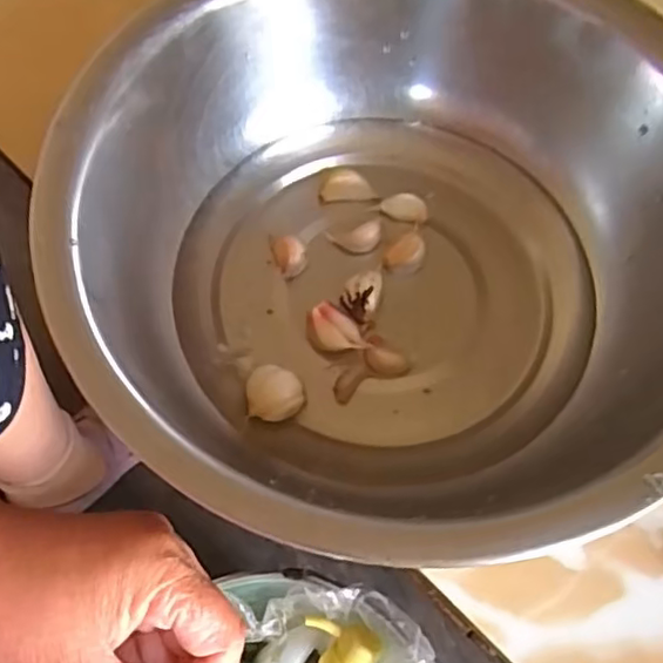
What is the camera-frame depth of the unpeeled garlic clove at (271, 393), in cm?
33.0
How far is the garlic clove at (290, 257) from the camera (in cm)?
35.9
